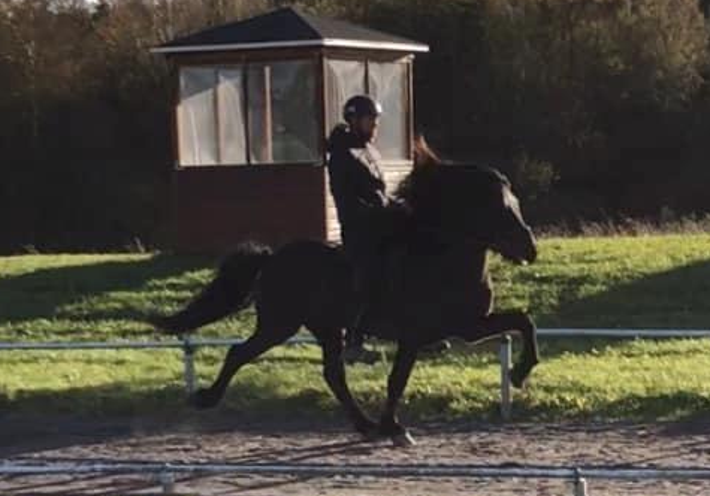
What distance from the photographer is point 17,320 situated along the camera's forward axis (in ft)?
70.4

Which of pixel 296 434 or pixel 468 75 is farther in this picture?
pixel 468 75

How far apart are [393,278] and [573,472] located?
2.36 m

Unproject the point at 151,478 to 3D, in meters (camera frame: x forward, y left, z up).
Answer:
(11.23, 1.43, -1.62)

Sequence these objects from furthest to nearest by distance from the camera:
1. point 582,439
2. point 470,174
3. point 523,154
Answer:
point 523,154 > point 582,439 > point 470,174

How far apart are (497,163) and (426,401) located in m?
35.2

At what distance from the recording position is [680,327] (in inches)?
697

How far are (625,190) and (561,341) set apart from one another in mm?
34764

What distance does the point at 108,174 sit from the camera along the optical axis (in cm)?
5120

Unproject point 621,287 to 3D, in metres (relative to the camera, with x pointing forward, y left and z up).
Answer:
(20.22, -3.40, -0.50)

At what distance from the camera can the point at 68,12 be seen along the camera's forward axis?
54845 millimetres

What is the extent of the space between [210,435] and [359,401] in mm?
1523

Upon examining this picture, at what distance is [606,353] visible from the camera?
16392mm

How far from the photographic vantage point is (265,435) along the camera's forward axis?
13.7 metres

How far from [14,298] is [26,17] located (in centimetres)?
3327

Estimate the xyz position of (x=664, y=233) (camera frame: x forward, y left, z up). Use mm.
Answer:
(27533, -5386, 250)

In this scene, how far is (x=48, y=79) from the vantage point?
5292cm

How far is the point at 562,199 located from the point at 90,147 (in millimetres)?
15520

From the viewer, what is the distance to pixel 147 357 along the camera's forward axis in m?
17.8

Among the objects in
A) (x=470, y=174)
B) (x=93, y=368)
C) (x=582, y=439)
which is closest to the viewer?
(x=470, y=174)

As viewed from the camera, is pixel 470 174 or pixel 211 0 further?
pixel 211 0

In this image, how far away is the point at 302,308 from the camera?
11.9 m
